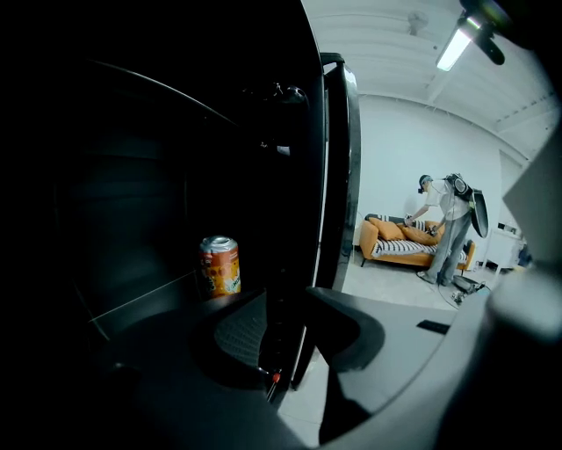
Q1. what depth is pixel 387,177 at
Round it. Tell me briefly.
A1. From the lens, pixel 387,177 is about 65 inches away.

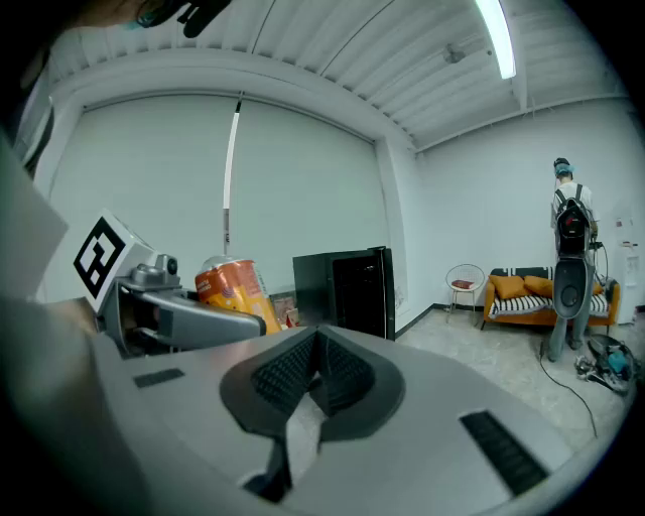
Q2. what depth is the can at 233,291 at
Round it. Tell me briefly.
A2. From the lens, the can at 233,291 is about 4 inches away.

